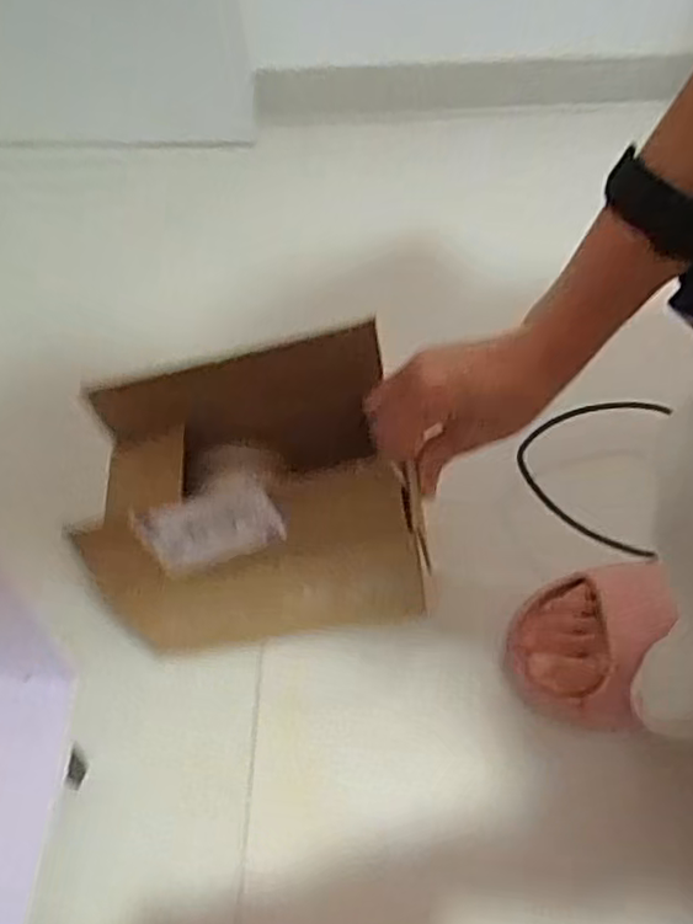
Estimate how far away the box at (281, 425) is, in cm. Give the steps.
Endpoints: (76, 557), (402, 477)
True size ≈ 21.7 cm
Size in pixels = √((402 - 76)² + (557 - 477)²) = 336 px
Focal length ≈ 770 px
Distance = focal length · true size / size in pixels = 770 · 21.7 / 336 = 49.7 cm
